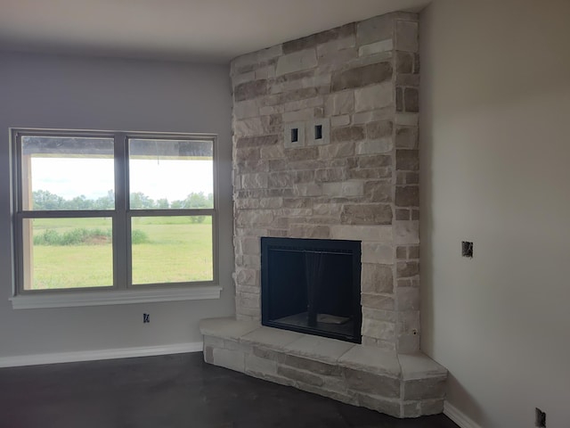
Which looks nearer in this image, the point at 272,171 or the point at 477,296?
the point at 477,296

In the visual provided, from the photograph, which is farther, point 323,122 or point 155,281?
point 155,281

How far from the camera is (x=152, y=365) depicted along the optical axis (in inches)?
146

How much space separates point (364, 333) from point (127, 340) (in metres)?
2.31

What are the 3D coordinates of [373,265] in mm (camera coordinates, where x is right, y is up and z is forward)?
(695, -402, 3143)

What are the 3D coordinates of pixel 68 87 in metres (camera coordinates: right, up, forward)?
(-2.04, 1.18, 3.76)

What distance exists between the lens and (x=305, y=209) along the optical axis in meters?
3.50

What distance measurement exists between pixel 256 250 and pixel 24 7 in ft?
8.47

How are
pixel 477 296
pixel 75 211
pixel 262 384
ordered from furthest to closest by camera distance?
pixel 75 211 > pixel 262 384 > pixel 477 296

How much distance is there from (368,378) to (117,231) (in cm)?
269

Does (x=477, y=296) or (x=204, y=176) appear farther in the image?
(x=204, y=176)

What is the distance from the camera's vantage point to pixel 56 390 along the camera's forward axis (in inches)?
127

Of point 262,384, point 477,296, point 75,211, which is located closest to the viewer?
point 477,296

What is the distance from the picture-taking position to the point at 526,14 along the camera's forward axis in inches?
79.1

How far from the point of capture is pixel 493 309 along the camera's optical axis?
91.0 inches

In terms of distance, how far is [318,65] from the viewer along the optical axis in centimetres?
337

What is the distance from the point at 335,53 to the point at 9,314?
3.74m

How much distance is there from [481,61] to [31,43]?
3562mm

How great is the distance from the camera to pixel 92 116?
3.80 metres

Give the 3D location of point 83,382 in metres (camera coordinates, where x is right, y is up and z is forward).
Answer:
(-1.69, -1.41, 3.36)

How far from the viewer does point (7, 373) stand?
140 inches

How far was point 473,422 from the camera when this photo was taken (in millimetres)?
2525

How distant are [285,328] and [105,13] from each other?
9.58ft
